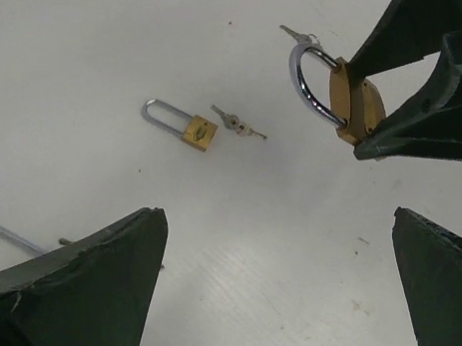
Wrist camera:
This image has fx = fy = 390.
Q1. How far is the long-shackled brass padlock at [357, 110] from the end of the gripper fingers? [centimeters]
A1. approximately 14.4 centimetres

